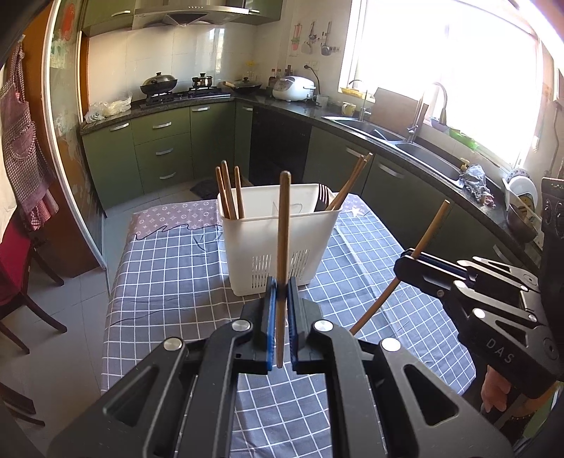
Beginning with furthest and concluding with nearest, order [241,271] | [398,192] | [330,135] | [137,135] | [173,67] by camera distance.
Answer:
[173,67], [137,135], [330,135], [398,192], [241,271]

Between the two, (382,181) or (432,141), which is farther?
(432,141)

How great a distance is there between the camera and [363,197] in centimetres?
97.4

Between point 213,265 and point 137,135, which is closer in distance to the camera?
point 213,265

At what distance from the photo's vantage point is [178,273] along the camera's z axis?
340mm

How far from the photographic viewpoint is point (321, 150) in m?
1.075

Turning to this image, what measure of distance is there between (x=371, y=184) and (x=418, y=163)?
24.9cm

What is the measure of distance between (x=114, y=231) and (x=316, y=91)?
1.959 m

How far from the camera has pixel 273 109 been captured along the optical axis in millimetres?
1237

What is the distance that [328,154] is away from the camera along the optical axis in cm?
104.9

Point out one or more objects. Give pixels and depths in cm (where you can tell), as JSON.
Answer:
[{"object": "white utensil holder", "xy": [252, 243], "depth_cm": 24.7}, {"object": "red chair", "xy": [18, 267]}, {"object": "blue-and-white checked cloth", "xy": [169, 281], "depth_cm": 32.6}]

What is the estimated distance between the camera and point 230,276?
0.945 ft

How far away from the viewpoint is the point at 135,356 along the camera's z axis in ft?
0.715

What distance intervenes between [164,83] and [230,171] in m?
1.058

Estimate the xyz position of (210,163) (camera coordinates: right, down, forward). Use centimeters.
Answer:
(-62.3, -59.6, 179.6)

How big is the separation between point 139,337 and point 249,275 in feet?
0.645

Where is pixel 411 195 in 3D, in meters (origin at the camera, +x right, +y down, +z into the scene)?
(0.534, -0.142, 0.759)

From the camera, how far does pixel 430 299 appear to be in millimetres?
343
